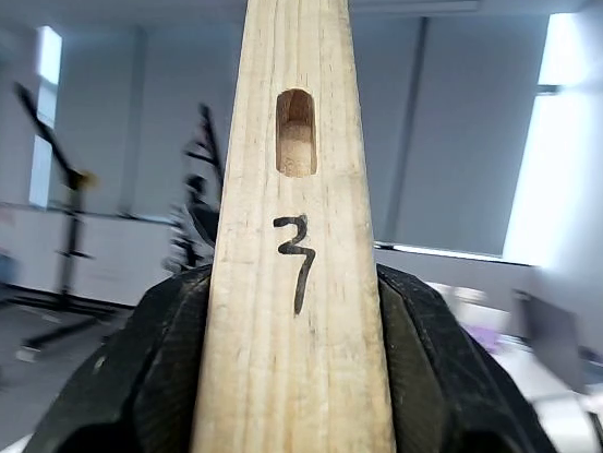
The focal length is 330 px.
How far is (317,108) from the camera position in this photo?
9.3 cm

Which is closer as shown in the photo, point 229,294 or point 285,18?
point 229,294

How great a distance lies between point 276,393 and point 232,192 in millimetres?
48

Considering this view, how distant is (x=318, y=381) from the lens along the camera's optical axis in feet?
0.214

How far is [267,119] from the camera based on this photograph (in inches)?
3.74

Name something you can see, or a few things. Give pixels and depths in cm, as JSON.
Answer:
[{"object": "loose slotted leg", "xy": [297, 231], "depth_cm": 7.9}]

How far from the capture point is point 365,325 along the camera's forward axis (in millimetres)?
70

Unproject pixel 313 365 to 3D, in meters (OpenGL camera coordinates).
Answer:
(0.002, -0.029, -0.067)

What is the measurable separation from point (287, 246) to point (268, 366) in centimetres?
2.7

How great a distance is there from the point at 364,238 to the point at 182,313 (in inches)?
1.71

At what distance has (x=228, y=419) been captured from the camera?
6.3 centimetres

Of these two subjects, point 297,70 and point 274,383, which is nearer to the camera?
point 274,383

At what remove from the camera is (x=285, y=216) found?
3.16 inches

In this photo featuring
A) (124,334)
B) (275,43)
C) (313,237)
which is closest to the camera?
(124,334)

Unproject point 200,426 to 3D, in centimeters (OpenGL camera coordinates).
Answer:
(-2.0, -4.0, -6.4)

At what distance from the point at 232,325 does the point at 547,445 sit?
0.058m

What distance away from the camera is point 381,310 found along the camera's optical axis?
0.074 meters

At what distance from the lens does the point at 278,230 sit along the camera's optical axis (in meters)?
0.079
